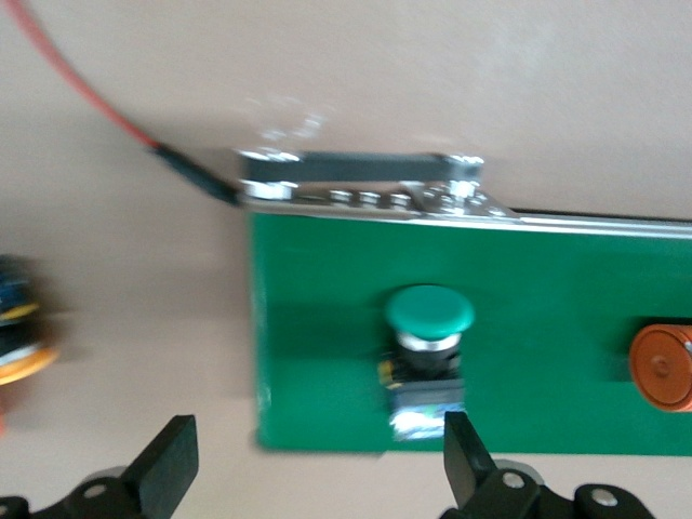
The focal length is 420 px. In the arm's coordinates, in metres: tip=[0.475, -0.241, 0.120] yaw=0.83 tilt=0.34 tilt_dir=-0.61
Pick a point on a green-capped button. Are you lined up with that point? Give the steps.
Green-capped button: at (426, 351)
Where the gripper would land: (323, 331)
Offset right in the picture ≈ 0.051 m
Offset up in the picture ≈ -0.004 m
Picture right, in the arm's axes = (cos(yaw), sin(yaw)) = (cos(0.83), sin(0.83)) = (0.675, 0.738)
Picture up, in the arm's axes = (-sin(yaw), cos(yaw)) = (-0.738, 0.675)
Move = offset right * picture right + offset up * picture up = 0.051 * (0.675, 0.738) + (-0.004) * (-0.738, 0.675) = (0.037, 0.035) m
Goal = tip + move = (0.475, -0.241) + (0.037, 0.035) = (0.512, -0.206) m
Length of the move = sqrt(0.037^2 + 0.035^2) = 0.051 m
Lined up (within 0.02 m)? 0.051 >= 0.02, so no
